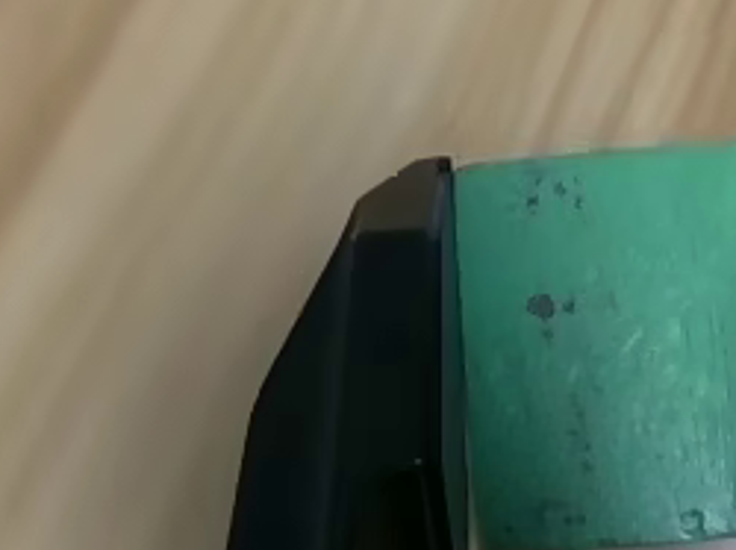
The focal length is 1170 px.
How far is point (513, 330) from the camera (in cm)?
11.5
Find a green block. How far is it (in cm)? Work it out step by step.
Location: (652, 292)
Edges: (648, 151), (684, 538)
Apparent size = sqrt((684 - 648)^2 + (538 - 151)^2) = 389 px
Physical size ≈ 3.8 cm
Distance from the camera = focal length * physical size / apparent size = 1170 * 3.8 / 389 = 11.4 cm
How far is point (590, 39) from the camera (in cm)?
21.7
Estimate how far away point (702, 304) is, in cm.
11.5
